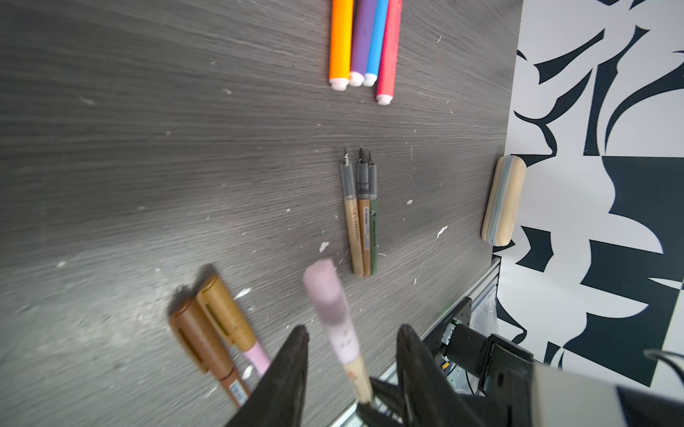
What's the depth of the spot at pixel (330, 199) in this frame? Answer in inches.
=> 8.4 inches.
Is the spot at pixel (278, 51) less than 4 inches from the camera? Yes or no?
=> No.
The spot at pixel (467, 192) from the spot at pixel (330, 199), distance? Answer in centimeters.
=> 31.2 centimeters.
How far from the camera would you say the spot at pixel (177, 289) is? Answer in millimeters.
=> 143 millimeters.
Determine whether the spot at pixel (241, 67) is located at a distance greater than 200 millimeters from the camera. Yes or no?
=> No.
